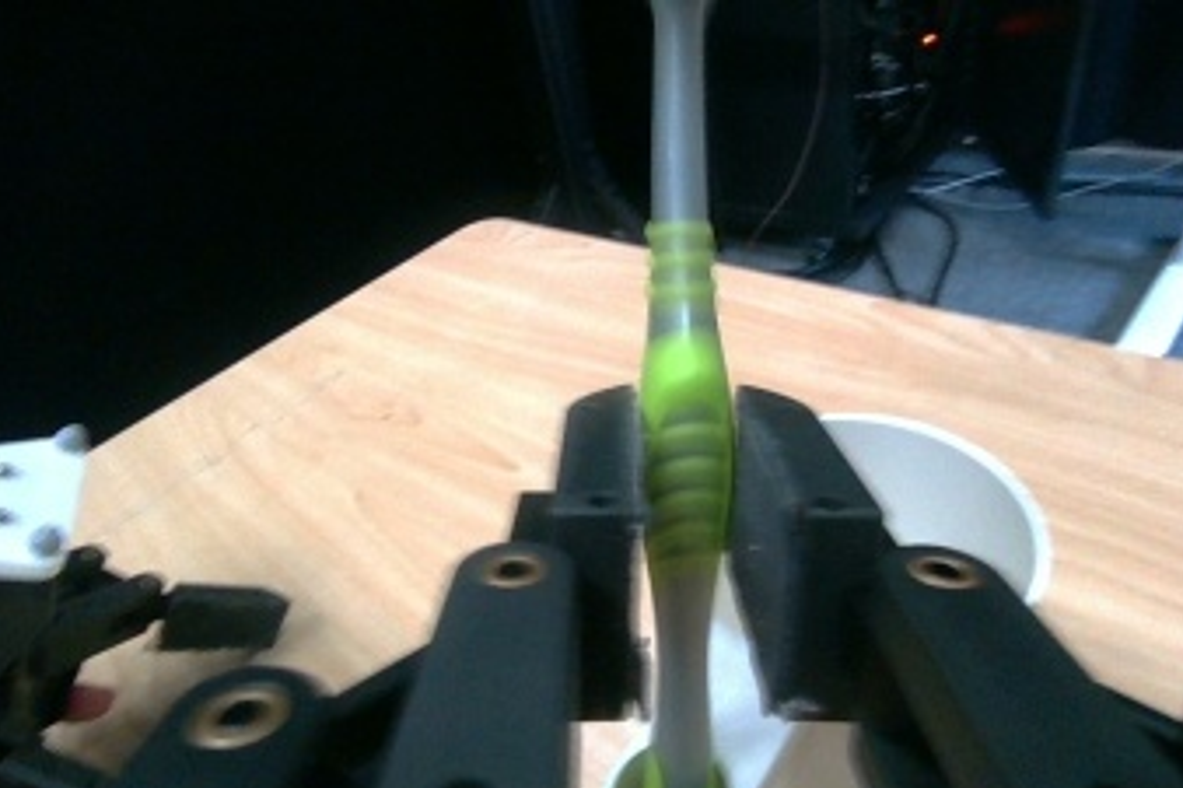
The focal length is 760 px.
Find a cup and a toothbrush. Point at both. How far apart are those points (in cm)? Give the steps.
Cup: at (957, 502), depth ≈ 18.0 cm
Toothbrush: at (684, 376), depth ≈ 9.6 cm
Gap across the image ≈ 7.8 cm
Depth gap = 18.0 - 9.6 = 8.4 cm
Straight-line distance = sqrt(gap across the image^2 + depth gap^2) = sqrt(7.8^2 + 8.4^2) = 11.5 cm
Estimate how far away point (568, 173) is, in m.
1.533
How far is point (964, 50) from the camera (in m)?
1.766
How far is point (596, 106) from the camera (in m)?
1.562
